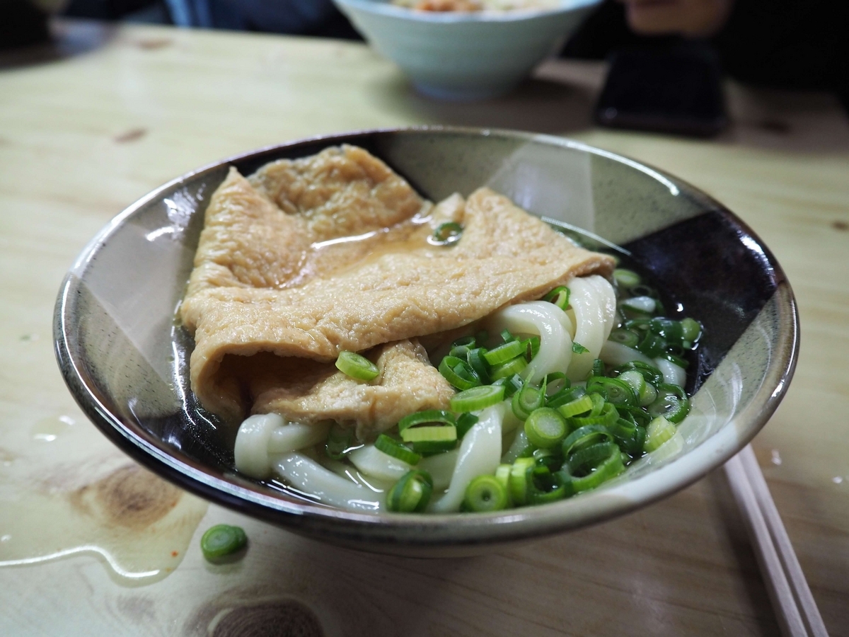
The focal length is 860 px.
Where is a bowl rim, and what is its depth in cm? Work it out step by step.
Location: (430, 523)
Opposite edges: (73, 396), (772, 411)
Size in the image = √((772 - 73)² + (411 - 396)²) = 699 px
Actual size ≈ 16.7 cm
Distance from the camera = focal length · actual size / size in the image = 860 · 16.7 / 699 = 20.5 cm
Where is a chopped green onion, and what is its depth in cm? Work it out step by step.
Location: (591, 466)
Opposite edges: (563, 480), (620, 451)
Size in the image = √((620 - 563)² + (480 - 451)²) = 64 px
Actual size ≈ 1.8 cm
Distance from the camera = focal length · actual size / size in the image = 860 · 1.8 / 64 = 24.2 cm
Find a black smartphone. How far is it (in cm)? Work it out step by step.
Location: (663, 92)
Opposite edges: (602, 92), (722, 95)
Size in the image = √((722 - 602)² + (95 - 92)²) = 120 px
Actual size ≈ 7.6 cm
Distance from the camera = focal length · actual size / size in the image = 860 · 7.6 / 120 = 54.5 cm
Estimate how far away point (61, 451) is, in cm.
29.2
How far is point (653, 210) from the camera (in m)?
0.332
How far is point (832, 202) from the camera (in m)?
0.444
